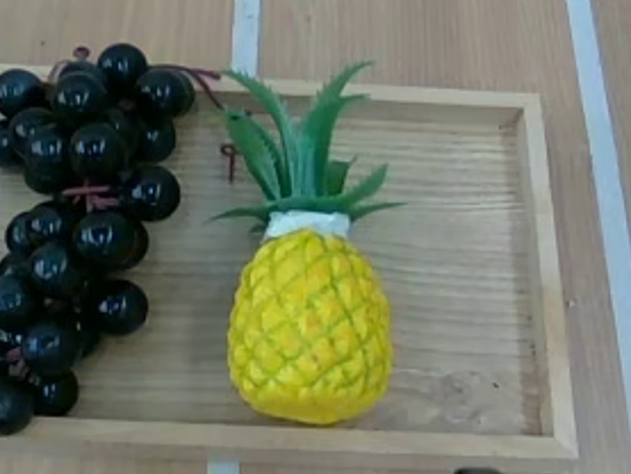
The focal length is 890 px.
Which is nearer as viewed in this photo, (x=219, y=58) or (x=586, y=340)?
(x=586, y=340)

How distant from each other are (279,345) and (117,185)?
0.087m

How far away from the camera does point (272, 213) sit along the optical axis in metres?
0.324

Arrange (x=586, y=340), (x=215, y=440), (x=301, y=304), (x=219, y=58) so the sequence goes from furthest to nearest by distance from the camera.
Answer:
(x=219, y=58) > (x=586, y=340) > (x=215, y=440) > (x=301, y=304)

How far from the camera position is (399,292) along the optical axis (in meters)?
0.359

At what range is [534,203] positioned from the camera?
36.3 centimetres

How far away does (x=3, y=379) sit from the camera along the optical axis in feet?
0.998

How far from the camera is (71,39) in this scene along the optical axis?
0.416 metres

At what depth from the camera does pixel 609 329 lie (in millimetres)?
366

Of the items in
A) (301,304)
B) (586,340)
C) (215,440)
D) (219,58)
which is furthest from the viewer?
(219,58)

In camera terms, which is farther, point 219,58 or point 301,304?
point 219,58

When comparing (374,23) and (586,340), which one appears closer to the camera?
(586,340)

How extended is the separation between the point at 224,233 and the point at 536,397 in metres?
0.141

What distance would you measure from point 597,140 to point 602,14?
0.244 feet

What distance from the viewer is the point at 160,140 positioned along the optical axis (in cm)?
35.4

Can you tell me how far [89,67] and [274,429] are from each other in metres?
0.153

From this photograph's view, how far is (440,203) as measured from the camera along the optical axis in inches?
14.91

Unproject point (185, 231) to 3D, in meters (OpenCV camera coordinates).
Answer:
(-0.054, -0.002, 0.366)

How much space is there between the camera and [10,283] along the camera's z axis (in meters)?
0.308

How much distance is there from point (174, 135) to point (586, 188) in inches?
7.20

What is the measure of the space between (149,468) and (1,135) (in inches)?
5.72

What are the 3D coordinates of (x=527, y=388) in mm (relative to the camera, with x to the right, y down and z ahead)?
(83, 59, 344)

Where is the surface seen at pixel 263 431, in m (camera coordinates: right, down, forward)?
(-0.019, 0.071, 0.317)
